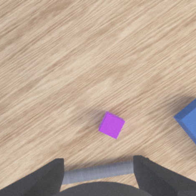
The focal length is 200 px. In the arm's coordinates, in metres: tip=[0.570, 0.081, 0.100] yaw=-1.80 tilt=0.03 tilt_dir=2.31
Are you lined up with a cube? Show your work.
Cube: pixel (111, 125)
Where the gripper would land: (99, 136)
Error right in the image ~ 0.016 m
Error up in the image ~ 0.020 m
Image right, in the arm's axes = (cos(yaw), sin(yaw)) = (cos(-1.80), sin(-1.80)) = (-0.227, -0.974)
Image up, in the arm's axes = (-sin(yaw), cos(yaw)) = (0.974, -0.227)
Move = error right * image right + error up * image up = 0.016 * (-0.227, -0.974) + 0.020 * (0.974, -0.227) = (0.016, -0.020) m
Goal = tip + move = (0.570, 0.081) + (0.016, -0.020) = (0.586, 0.061) m
Distance to move = sqrt(0.016**2 + (-0.020)**2) = 0.026 m
Lined up (within 0.02 m)? 0.026 >= 0.02, so no
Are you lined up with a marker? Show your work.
Marker: pixel (98, 172)
Where the gripper would land: (99, 136)
Error right in the image ~ -0.002 m
Error up in the image ~ -0.041 m
Image right, in the arm's axes = (cos(yaw), sin(yaw)) = (cos(-1.80), sin(-1.80)) = (-0.227, -0.974)
Image up, in the arm's axes = (-sin(yaw), cos(yaw)) = (0.974, -0.227)
Move = error right * image right + error up * image up = -0.002 * (-0.227, -0.974) + (-0.041) * (0.974, -0.227) = (-0.039, 0.011) m
Goal = tip + move = (0.570, 0.081) + (-0.039, 0.011) = (0.531, 0.092) m
Distance to move = sqrt((-0.039)**2 + 0.011**2) = 0.041 m
Lined up (within 0.02 m)? 0.041 >= 0.02, so no
